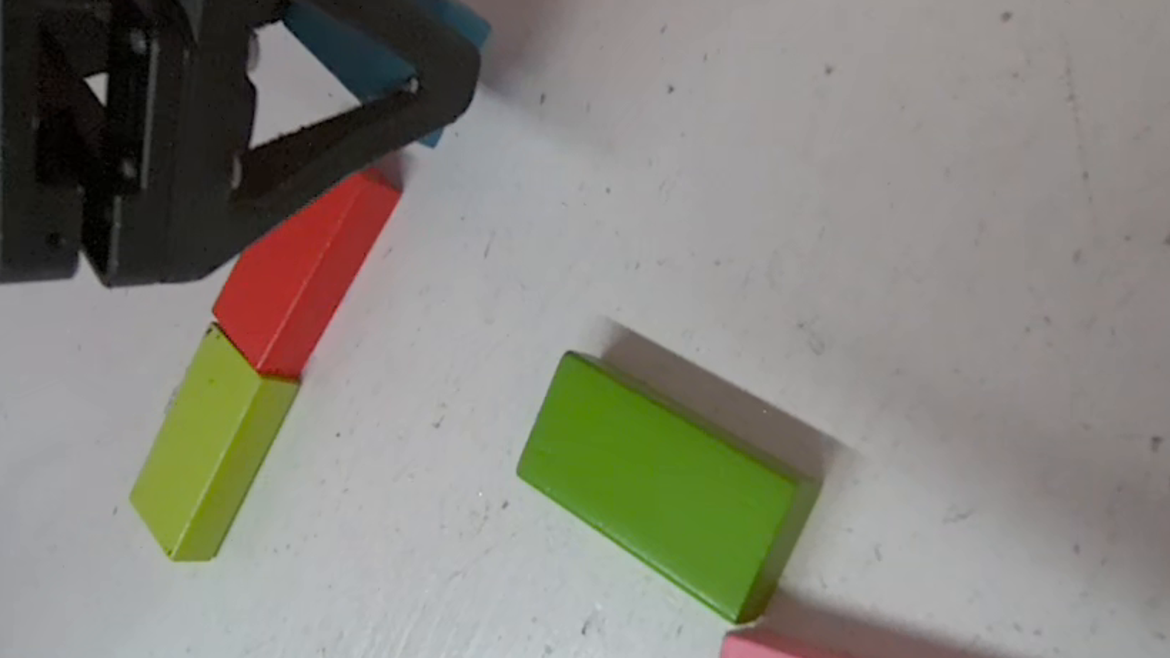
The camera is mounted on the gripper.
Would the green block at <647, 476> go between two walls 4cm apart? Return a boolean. true
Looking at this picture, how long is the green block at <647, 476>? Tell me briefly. It's 6.1cm long.
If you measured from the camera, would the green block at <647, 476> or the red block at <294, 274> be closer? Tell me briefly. The green block, I think.
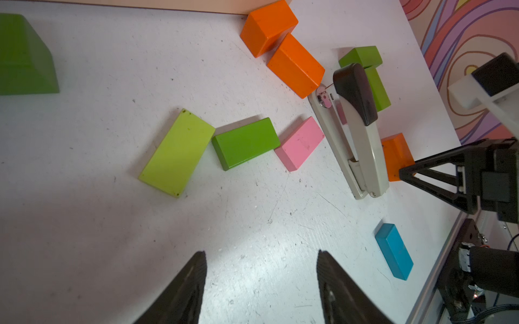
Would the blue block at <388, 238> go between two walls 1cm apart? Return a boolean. false
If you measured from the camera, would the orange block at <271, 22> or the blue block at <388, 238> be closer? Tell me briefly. The orange block, I think.
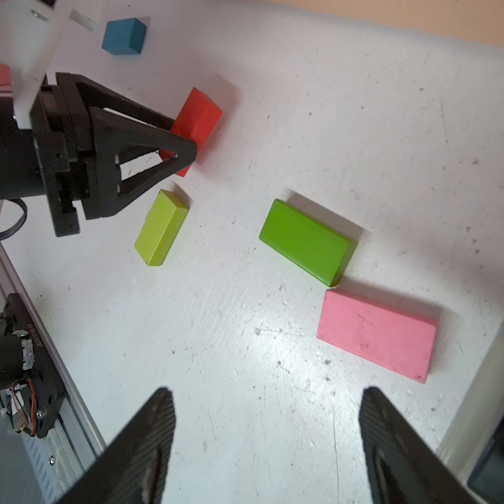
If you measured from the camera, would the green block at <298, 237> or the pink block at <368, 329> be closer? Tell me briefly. The pink block, I think.
